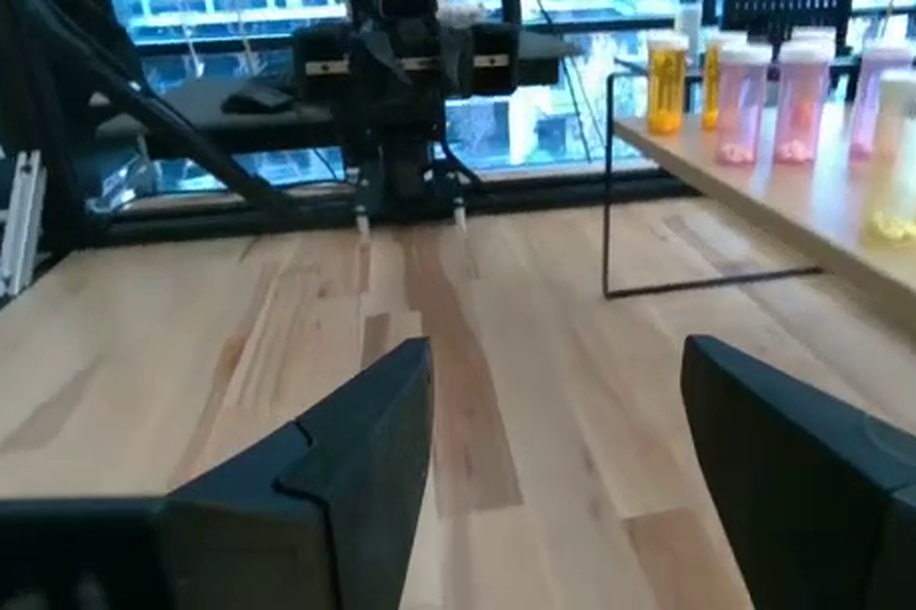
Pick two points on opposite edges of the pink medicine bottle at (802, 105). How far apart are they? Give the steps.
Real size ≈ 6.4 cm
Endpoints: (800, 162), (806, 40)
Size in pixels = √((806 − 800)² + (162 − 40)²) = 122 px
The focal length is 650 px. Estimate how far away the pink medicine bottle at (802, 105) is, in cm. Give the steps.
Distance = focal length × real size / size in pixels = 650 × 6.4 / 122 = 34.1 cm
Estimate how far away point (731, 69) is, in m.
0.353
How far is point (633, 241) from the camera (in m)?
0.656
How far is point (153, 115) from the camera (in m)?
0.643
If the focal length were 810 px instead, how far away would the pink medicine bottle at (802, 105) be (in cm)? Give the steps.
Distance = focal length × real size / size in pixels = 810 × 6.4 / 122 = 42.5 cm
